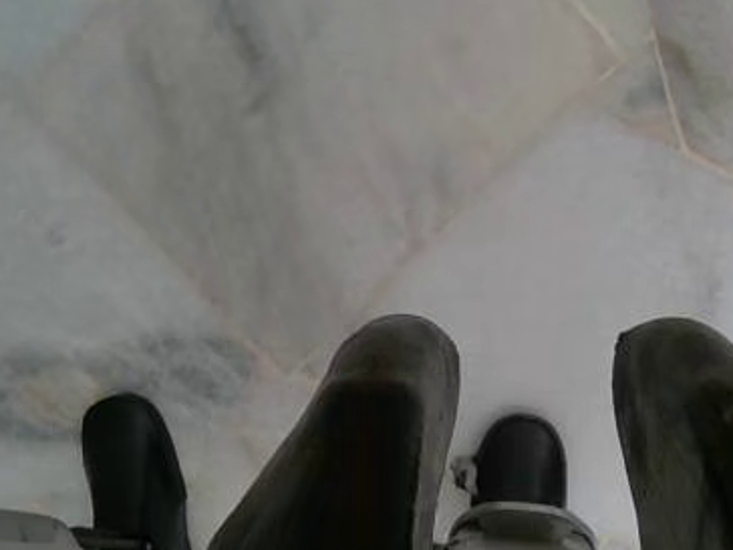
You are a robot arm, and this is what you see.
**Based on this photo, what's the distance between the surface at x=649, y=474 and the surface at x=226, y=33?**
63.6 cm

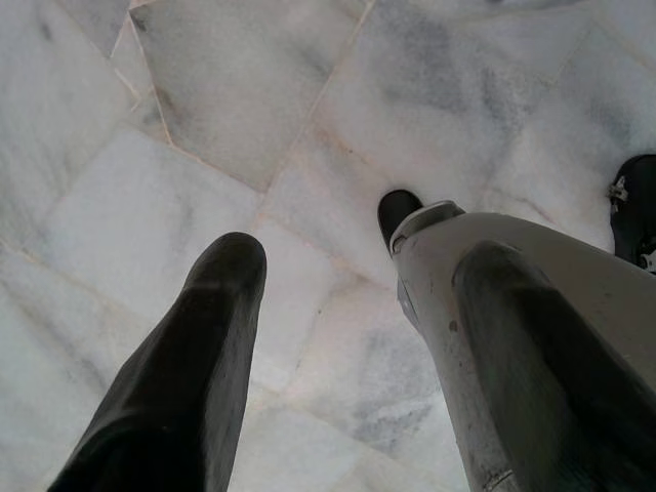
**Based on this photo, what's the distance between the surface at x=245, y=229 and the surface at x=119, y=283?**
24.0 cm

